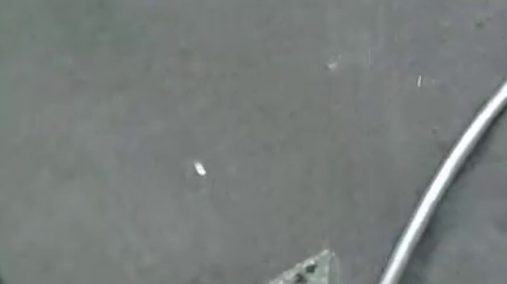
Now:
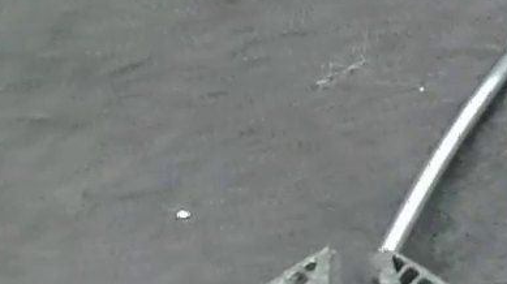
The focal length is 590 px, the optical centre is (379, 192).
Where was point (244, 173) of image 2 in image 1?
[258, 137]
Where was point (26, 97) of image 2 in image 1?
[57, 42]
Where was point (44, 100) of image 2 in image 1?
[74, 48]
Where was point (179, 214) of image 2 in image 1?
[197, 170]
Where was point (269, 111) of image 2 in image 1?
[284, 84]
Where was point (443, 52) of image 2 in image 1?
[442, 51]
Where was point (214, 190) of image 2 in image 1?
[230, 149]
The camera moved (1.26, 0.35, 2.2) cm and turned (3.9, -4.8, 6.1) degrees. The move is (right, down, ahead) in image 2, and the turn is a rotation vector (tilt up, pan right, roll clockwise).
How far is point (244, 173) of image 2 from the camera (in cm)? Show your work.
Match in image 1: (258, 137)
Lens distortion: small
Without the rotation = (258, 137) rotated by (-3.9, 4.8, -6.1) degrees = (306, 188)
Shift in x = 306 - 244 = 62 px
Pixels from centre = 306 - 379 = -73 px
Depth = (focal length * move right - pixels from centre * move ahead) / shift = (590 * 1.26 - (-73) * 2.2) / 62 = (743.4 - (-160.6)) / 62 = 904 / 62 = 14.6 cm
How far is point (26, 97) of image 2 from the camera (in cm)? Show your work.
Match in image 1: (57, 42)
Lens distortion: small
Without the rotation = (57, 42) rotated by (-3.9, 4.8, -6.1) degrees = (111, 120)
Shift in x = 111 - 26 = 85 px
Pixels from centre = 111 - 379 = -268 px
Depth = (focal length * move right - pixels from centre * move ahead) / shift = (590 * 1.26 - (-268) * 2.2) / 85 = (743.4 - (-589.6)) / 85 = 1333 / 85 = 15.7 cm
